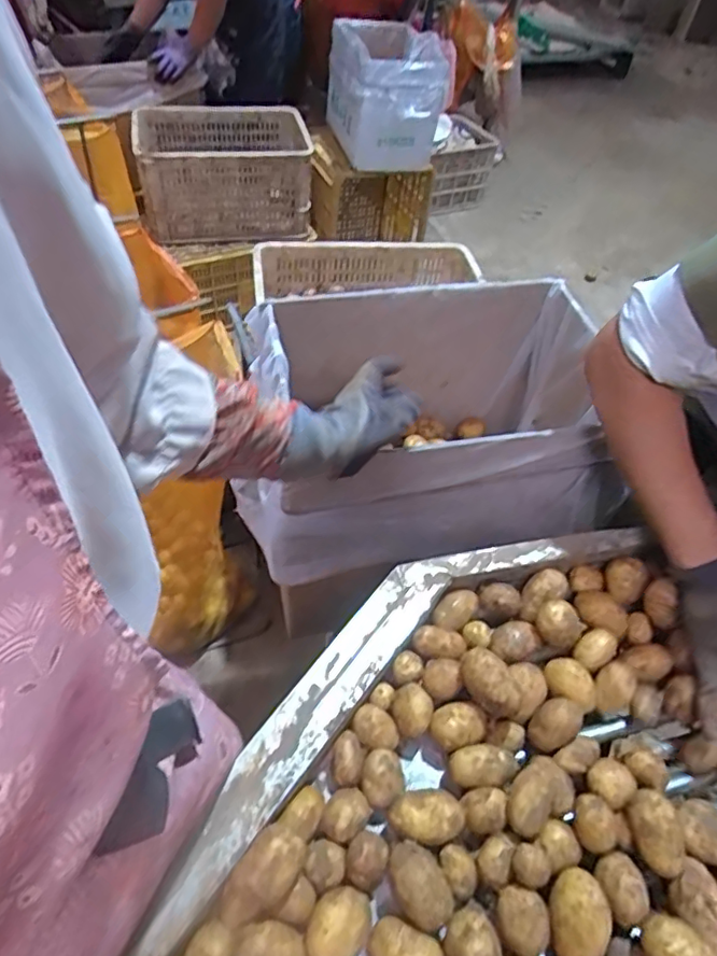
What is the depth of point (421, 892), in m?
0.425
